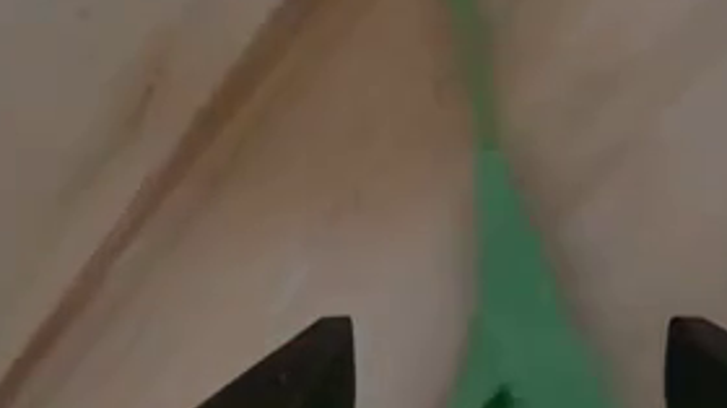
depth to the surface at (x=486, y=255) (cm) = 16.8
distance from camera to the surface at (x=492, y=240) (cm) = 16.7
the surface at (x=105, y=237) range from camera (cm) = 16.8
